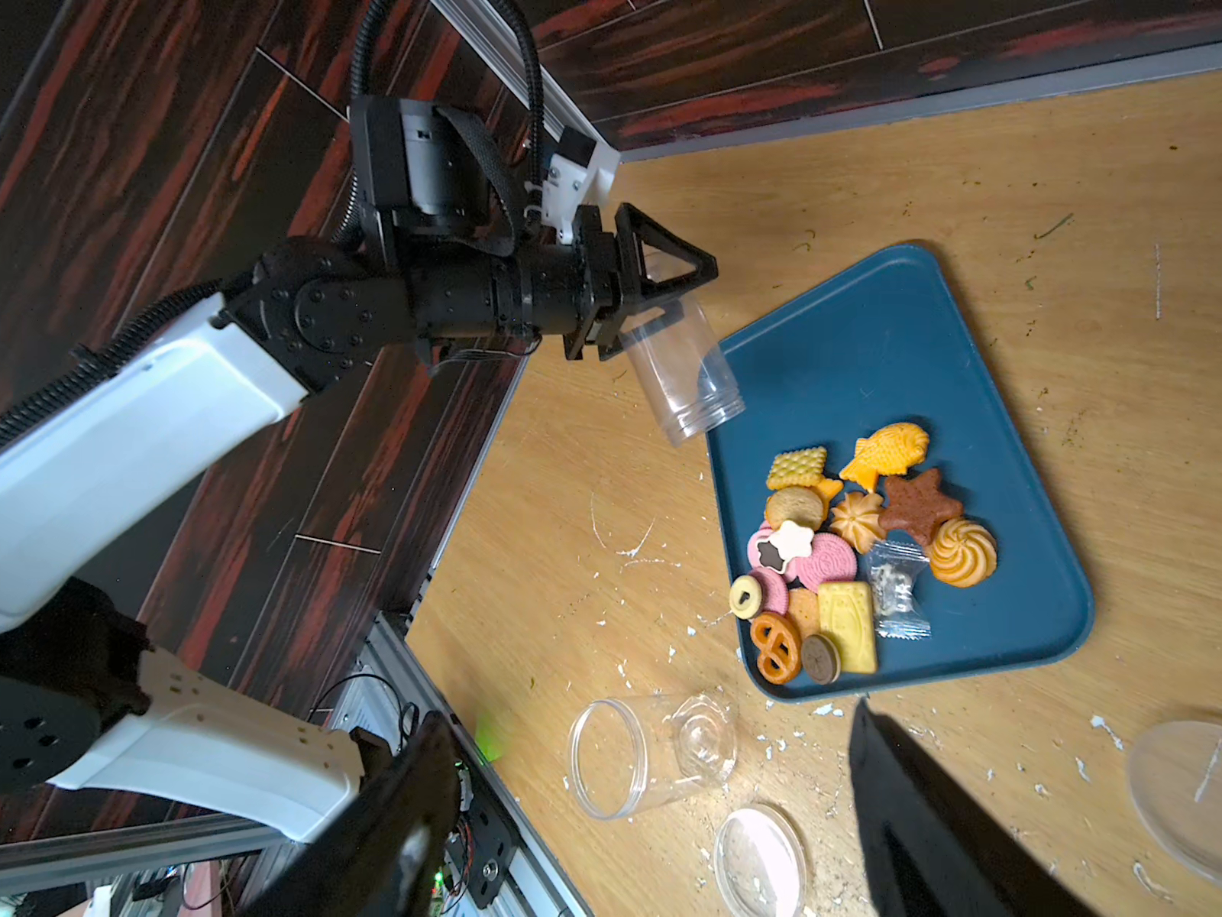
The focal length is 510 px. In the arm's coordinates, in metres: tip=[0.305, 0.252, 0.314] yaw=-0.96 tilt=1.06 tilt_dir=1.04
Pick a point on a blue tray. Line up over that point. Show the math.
Blue tray: pixel (862, 358)
Spot straight below the gripper: (945, 734)
Gap right in the picture ~ -0.001 m
Gap up in the picture ~ 0.258 m
Picture right, in the arm's axes = (cos(yaw), sin(yaw)) = (cos(-0.96), sin(-0.96)) = (0.574, -0.819)
Picture up, in the arm's axes = (-sin(yaw), cos(yaw)) = (0.819, 0.574)
Move = gap right * picture right + gap up * picture up = -0.001 * (0.574, -0.819) + 0.258 * (0.819, 0.574) = (0.211, 0.149) m
New position = tip + move = (0.305, 0.252) + (0.211, 0.149) = (0.516, 0.401) m
Length of the move = sqrt(0.211**2 + 0.149**2) = 0.258 m
Lined up to begin with (within 0.02 m)? 0.258 >= 0.02, so no
